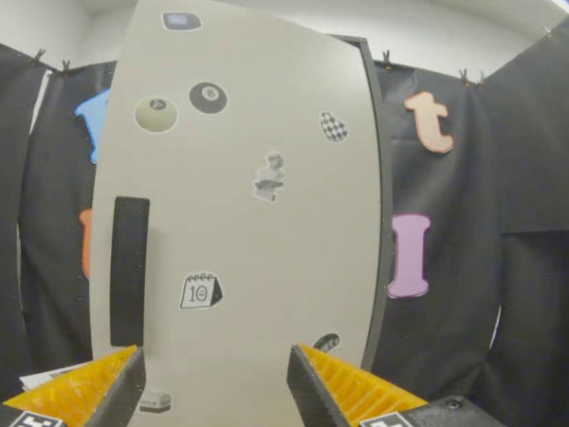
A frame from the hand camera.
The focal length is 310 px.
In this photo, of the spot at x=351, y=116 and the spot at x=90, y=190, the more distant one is the spot at x=90, y=190.
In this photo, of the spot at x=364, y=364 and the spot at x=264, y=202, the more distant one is the spot at x=364, y=364.
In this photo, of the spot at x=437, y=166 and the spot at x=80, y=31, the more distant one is the spot at x=80, y=31.
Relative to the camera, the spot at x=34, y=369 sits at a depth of 27.2 in.
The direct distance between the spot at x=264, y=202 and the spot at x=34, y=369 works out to 45.7 in.
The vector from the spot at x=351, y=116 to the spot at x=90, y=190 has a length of 33.6 in.
